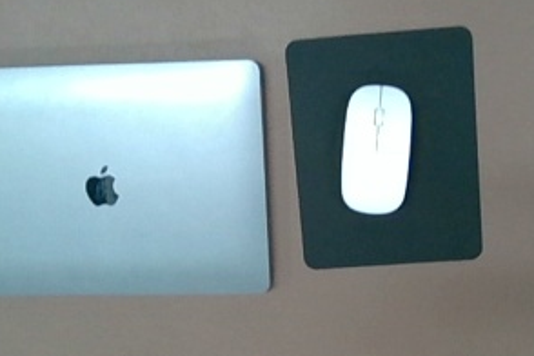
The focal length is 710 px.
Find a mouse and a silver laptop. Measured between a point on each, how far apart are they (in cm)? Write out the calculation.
Mouse: at (376, 126), depth ≈ 61.8 cm
Silver laptop: at (102, 177), depth ≈ 64.0 cm
Gap in the image plane ≈ 25.2 cm
Depth gap = 64.0 − 61.8 = 2.2 cm
Straight-line distance = √(gap in the image plane² + depth gap²) = √(25.2² + 2.2²) = 25.3 cm
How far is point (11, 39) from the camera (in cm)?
62.7
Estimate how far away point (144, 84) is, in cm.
62.3
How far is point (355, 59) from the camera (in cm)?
61.9
